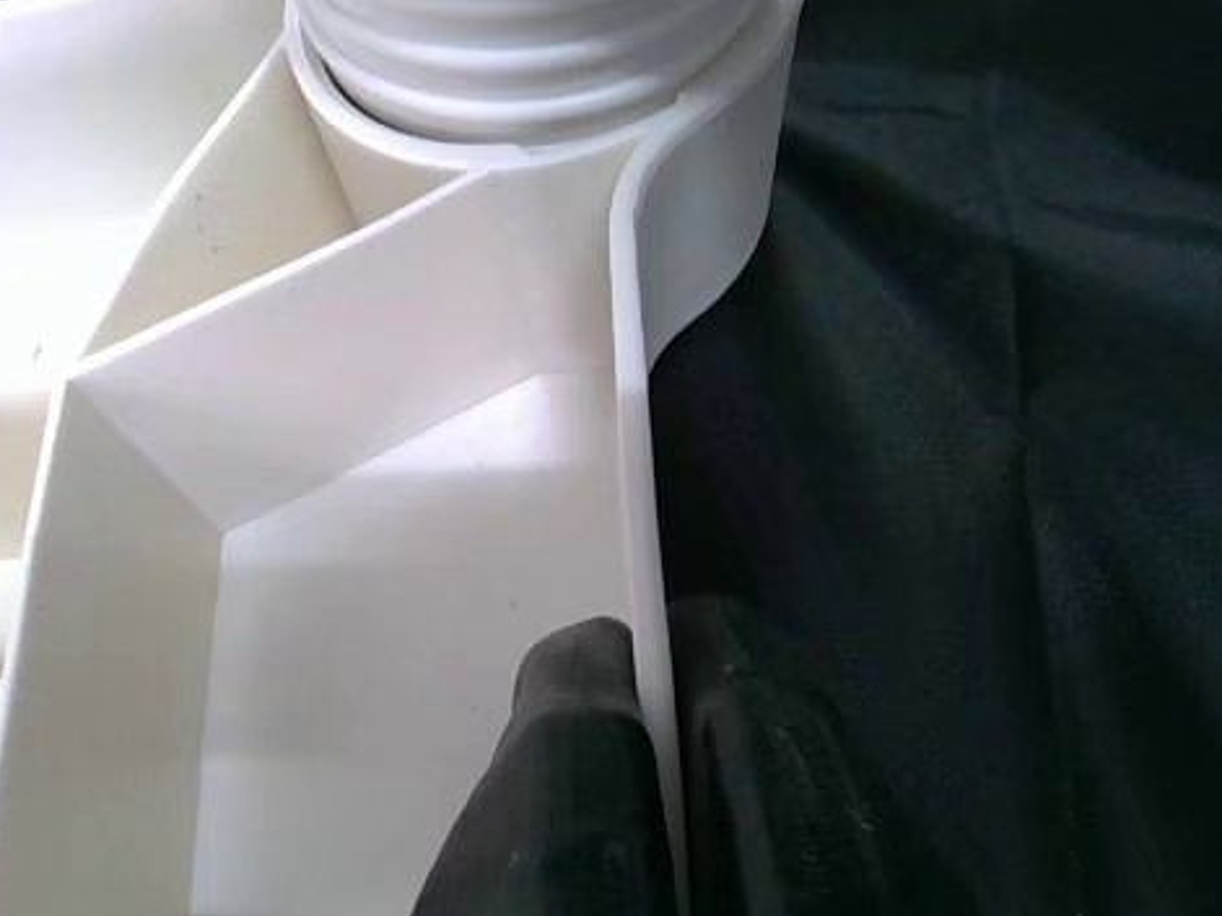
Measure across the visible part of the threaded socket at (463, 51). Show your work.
Real size ≈ 4.2 cm
Endpoints: (317, 51), (722, 51)
Size in pixels = 722 − 317 = 405 px
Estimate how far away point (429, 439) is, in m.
0.146
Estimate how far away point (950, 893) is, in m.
0.070
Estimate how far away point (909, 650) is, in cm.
10.8
